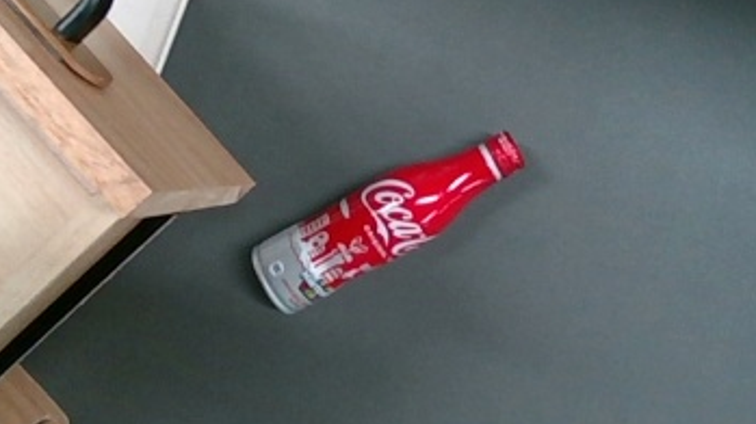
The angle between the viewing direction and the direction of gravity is 8 degrees.
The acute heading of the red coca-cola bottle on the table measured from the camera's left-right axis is 29 degrees.
